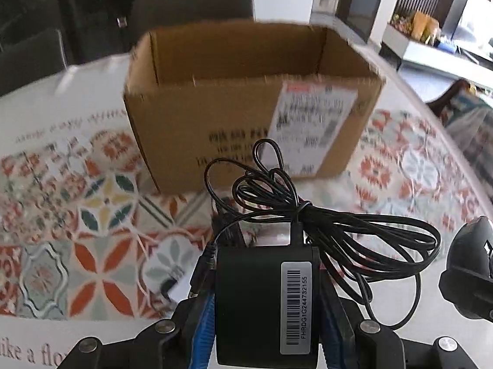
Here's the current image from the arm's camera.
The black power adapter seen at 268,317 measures 4.0 cm across.
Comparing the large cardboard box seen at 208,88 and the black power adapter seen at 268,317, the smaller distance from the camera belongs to the black power adapter.
